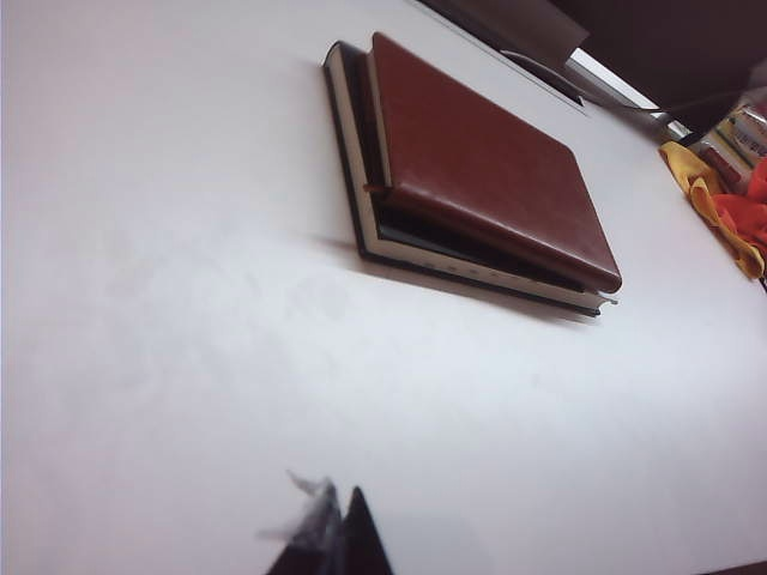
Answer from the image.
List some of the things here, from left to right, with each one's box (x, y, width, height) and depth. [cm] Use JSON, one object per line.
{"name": "brown leather notebook", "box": [367, 32, 255, 260], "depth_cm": 35.3}
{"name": "orange and yellow cloth", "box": [659, 143, 108, 135], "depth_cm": 83.7}

